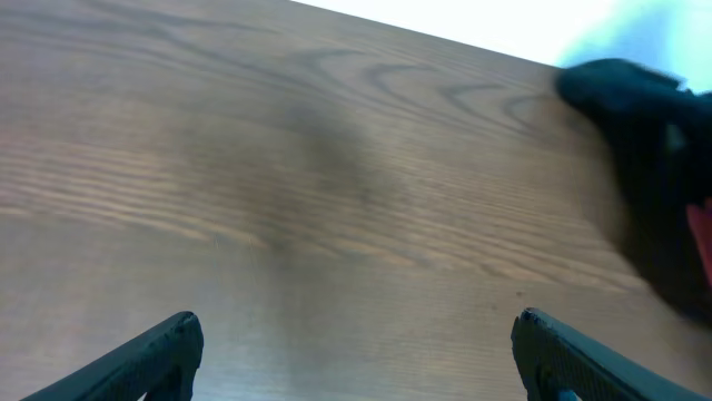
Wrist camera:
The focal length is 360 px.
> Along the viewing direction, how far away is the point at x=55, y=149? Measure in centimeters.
The point at x=55, y=149 sits about 36.2 cm away.
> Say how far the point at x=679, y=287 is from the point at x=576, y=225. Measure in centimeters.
About 16.1 cm apart.
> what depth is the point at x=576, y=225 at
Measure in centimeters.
It's 47.4 cm away.
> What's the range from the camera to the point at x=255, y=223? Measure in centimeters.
38.1 cm, roughly.
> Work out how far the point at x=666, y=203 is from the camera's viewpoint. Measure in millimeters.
524 mm from the camera.
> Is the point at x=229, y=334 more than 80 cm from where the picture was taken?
no
